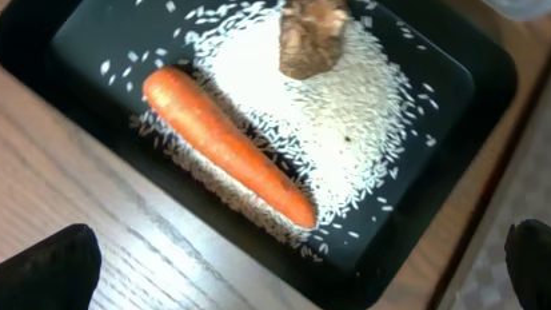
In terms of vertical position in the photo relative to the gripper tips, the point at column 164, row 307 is further down.
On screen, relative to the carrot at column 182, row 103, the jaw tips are lower.
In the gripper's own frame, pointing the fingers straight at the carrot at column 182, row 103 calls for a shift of 7.1 cm to the left and 4.6 cm down.
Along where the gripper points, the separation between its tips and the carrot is 15.4 cm.
